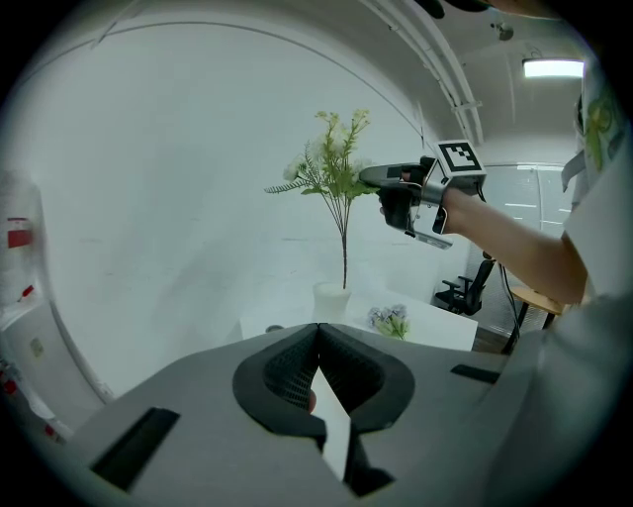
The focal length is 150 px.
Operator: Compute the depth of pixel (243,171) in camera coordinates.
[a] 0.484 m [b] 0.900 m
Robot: a
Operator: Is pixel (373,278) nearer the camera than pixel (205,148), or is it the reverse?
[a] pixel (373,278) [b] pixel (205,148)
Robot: b
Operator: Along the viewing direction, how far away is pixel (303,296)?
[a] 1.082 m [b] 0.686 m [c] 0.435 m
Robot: b
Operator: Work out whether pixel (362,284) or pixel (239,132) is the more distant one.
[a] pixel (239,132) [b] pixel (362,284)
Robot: b
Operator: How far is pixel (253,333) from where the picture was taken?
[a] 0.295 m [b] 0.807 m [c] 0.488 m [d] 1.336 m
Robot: c
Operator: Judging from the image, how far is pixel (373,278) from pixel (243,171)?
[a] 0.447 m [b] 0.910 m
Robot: b
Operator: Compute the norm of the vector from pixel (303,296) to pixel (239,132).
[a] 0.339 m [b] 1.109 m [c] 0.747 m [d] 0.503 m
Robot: c
